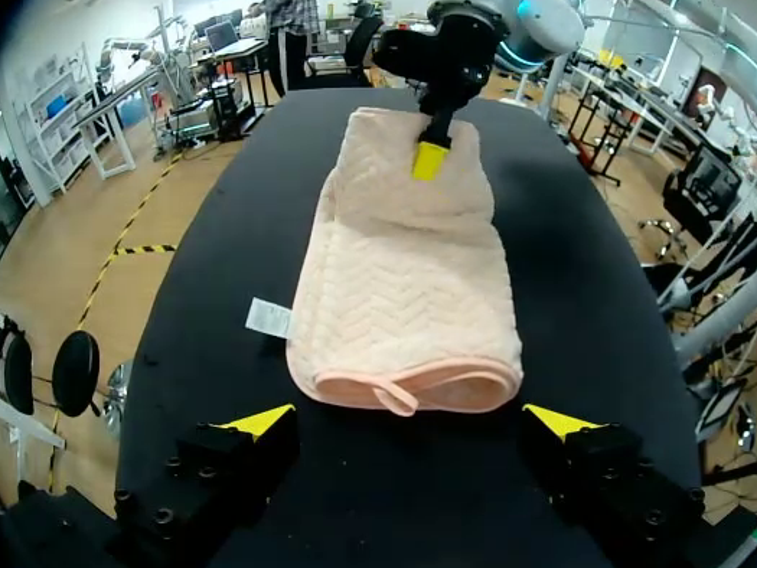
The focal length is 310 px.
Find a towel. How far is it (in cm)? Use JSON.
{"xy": [403, 327], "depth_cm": 21.8}
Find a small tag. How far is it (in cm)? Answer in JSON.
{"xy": [268, 319], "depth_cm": 26.7}
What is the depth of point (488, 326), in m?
0.23
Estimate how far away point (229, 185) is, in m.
0.40
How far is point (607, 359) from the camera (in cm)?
29.0
